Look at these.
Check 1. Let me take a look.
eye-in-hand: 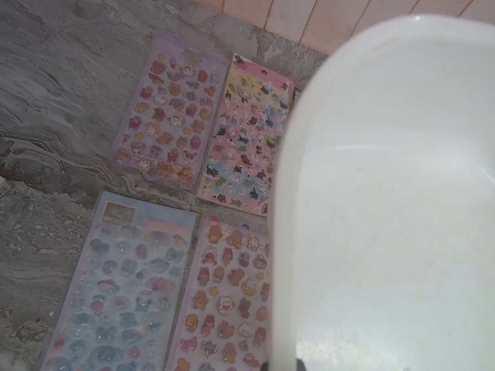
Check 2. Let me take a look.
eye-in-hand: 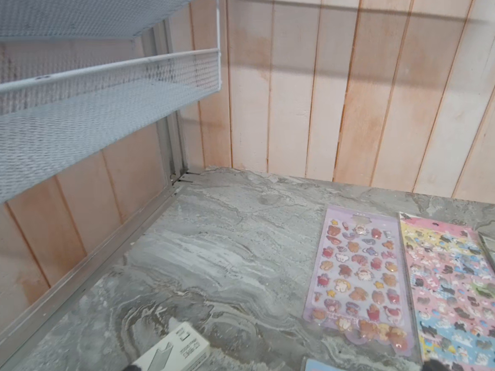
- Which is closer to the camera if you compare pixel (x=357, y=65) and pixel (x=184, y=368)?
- pixel (x=184, y=368)
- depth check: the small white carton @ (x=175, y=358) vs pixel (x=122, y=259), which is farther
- pixel (x=122, y=259)
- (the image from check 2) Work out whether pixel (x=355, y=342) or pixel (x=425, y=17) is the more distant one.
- pixel (x=425, y=17)
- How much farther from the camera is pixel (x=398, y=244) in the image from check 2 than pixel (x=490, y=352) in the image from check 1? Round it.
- 0.20 meters
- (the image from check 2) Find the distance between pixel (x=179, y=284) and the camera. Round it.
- 0.28 meters
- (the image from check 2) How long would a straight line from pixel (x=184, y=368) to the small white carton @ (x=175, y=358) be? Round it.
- 0.01 meters
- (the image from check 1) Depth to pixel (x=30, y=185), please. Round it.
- 0.30 meters
